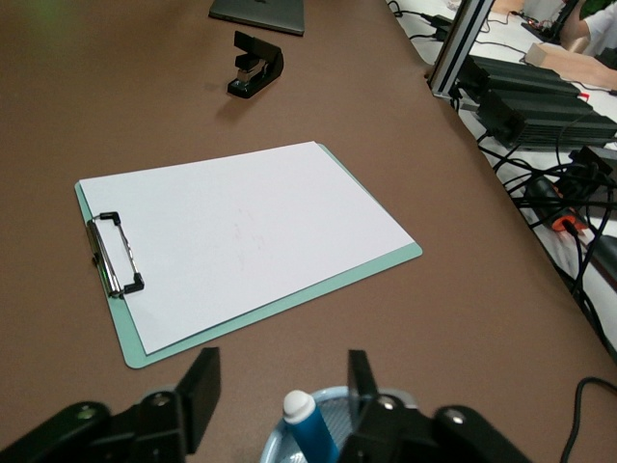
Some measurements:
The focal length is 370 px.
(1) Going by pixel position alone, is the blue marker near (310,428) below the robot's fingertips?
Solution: yes
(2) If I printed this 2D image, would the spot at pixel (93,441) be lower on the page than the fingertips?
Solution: yes
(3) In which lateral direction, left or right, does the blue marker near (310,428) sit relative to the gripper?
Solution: right
